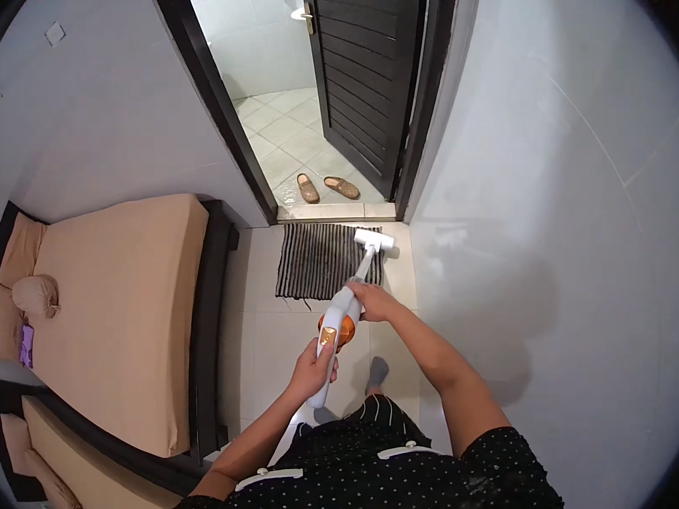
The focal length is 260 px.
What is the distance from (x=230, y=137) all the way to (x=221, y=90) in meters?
0.197

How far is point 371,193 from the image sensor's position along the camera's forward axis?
154.8 centimetres

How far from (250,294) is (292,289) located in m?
0.229

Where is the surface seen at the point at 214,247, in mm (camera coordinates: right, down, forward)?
(-586, -32, 1126)

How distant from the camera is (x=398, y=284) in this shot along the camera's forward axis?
1.285 metres

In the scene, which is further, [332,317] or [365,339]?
[365,339]

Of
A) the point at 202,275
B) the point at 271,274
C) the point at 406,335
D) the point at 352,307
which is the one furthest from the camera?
the point at 271,274

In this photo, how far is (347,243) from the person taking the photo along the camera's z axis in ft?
4.714

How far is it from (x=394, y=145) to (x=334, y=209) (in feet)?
1.718

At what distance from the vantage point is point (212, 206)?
1.147 metres

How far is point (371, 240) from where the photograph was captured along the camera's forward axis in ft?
4.394

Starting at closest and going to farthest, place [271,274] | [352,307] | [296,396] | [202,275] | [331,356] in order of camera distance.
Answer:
1. [296,396]
2. [331,356]
3. [352,307]
4. [202,275]
5. [271,274]

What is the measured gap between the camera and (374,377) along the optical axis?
113.9cm

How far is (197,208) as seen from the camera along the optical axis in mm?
1021

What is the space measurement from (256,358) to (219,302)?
34.3cm

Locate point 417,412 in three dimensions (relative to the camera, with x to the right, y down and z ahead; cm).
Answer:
(34.4, 67.6, 93.4)

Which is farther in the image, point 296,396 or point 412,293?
point 412,293

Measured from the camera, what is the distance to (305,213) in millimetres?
1499

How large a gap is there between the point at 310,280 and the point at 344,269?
196 millimetres

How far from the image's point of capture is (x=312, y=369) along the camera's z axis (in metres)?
0.378

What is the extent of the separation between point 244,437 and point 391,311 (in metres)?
0.360

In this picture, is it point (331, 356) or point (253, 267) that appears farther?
point (253, 267)

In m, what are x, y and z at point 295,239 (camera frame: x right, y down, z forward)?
(-0.251, -0.083, 1.465)
